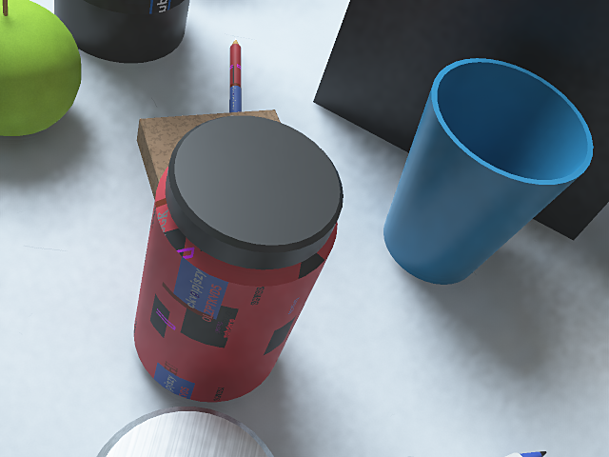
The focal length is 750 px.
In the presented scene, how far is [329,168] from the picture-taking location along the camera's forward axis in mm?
303

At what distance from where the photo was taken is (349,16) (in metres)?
0.46

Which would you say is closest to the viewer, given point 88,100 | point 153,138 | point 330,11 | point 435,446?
point 435,446

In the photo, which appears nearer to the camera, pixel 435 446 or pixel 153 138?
pixel 435 446

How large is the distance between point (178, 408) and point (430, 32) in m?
0.26

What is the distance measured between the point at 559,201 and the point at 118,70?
0.30 meters

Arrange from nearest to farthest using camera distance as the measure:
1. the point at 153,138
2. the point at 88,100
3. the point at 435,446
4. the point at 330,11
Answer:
the point at 435,446 → the point at 153,138 → the point at 88,100 → the point at 330,11

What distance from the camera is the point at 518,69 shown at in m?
0.41

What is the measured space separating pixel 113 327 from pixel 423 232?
17.4 cm

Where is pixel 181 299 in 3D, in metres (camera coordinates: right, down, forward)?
(-0.050, 0.028, 0.303)

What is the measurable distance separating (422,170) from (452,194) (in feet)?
0.07

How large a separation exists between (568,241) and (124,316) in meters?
0.30

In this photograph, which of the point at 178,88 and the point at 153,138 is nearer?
the point at 153,138

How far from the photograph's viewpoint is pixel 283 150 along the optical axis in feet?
0.99

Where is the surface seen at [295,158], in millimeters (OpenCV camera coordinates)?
(-4, -28, 301)

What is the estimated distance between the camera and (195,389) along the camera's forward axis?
1.159 ft

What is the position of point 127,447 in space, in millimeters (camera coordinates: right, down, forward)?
(-73, 91, 311)

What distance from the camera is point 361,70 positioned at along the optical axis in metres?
0.49

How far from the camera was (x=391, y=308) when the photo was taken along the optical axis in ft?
1.42

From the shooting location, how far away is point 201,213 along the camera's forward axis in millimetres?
272

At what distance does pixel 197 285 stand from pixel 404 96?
0.812ft

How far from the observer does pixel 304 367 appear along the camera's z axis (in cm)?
39.5
